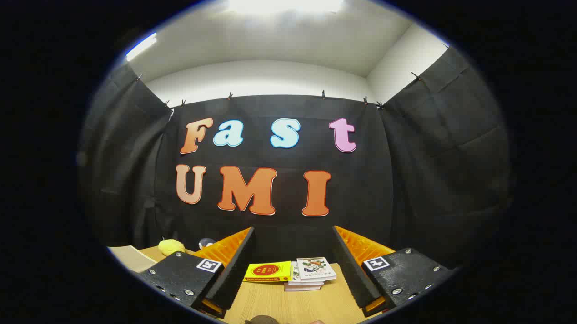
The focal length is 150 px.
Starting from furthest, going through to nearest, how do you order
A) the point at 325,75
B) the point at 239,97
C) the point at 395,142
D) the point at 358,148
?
the point at 325,75, the point at 239,97, the point at 358,148, the point at 395,142

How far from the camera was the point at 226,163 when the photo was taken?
912 mm

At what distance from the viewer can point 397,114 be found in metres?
0.656

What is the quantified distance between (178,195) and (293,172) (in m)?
0.894

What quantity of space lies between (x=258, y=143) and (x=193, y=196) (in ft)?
2.071

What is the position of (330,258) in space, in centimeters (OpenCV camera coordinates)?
(25.2, 67.0, 69.2)

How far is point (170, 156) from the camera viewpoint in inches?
37.94

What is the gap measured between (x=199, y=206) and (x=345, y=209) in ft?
3.082

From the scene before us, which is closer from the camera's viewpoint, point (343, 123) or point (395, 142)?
point (395, 142)

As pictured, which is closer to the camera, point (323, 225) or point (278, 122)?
point (323, 225)

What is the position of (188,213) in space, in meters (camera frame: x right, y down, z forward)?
(-0.734, 0.413, 0.842)

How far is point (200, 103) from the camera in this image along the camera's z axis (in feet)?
3.651

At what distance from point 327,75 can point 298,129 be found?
4.120ft

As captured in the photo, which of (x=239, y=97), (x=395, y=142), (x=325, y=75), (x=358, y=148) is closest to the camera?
(x=395, y=142)

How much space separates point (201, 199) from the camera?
0.859 m

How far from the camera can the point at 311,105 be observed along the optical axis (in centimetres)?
98.3

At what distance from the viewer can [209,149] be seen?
955 mm

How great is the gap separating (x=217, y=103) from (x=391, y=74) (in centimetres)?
180.5

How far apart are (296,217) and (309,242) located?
0.200 m

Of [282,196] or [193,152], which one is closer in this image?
[282,196]

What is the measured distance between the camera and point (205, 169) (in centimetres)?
91.0

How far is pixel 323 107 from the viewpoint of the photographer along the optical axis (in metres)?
0.966

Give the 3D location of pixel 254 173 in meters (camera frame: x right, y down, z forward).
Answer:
(-0.205, 0.076, 0.878)
